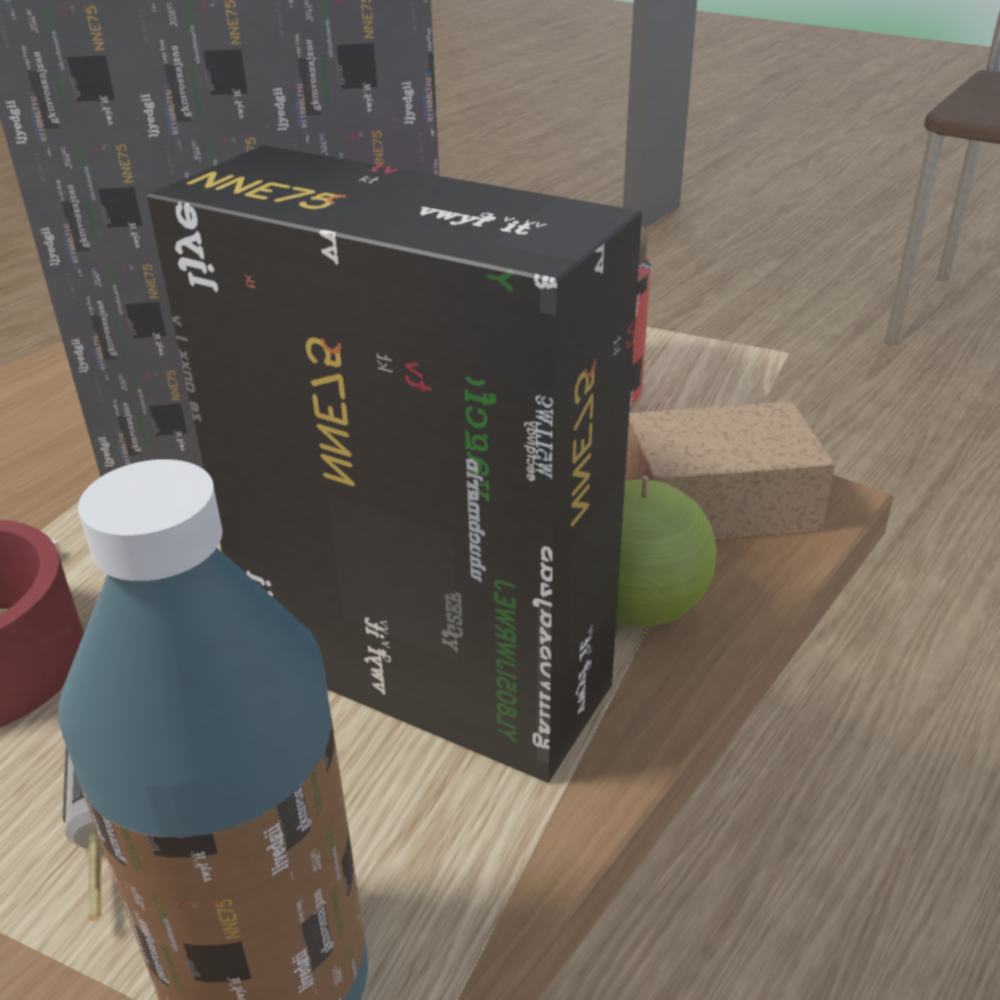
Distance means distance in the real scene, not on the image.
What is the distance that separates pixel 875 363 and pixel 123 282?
74.91 inches

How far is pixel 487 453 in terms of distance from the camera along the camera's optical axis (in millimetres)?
348

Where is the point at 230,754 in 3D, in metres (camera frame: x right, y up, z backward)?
(-0.065, -0.061, -0.256)

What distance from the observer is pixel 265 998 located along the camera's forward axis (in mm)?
310

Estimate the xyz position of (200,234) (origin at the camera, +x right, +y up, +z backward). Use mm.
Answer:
(-101, 89, -360)

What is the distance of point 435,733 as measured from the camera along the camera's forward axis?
0.444m

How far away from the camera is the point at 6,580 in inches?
19.92

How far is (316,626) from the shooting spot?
446 mm

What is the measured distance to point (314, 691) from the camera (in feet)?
0.905

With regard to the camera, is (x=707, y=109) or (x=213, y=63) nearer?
(x=213, y=63)

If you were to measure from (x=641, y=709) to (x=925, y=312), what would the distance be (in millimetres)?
2125

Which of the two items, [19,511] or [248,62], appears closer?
[248,62]

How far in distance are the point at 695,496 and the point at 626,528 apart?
8.3 cm

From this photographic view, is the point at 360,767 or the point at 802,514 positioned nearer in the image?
the point at 360,767

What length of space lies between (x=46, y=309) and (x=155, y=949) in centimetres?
237.2

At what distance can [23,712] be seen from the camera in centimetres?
45.7

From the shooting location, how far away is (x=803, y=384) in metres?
2.082

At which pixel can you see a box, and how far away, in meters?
[416, 428], 0.358 meters
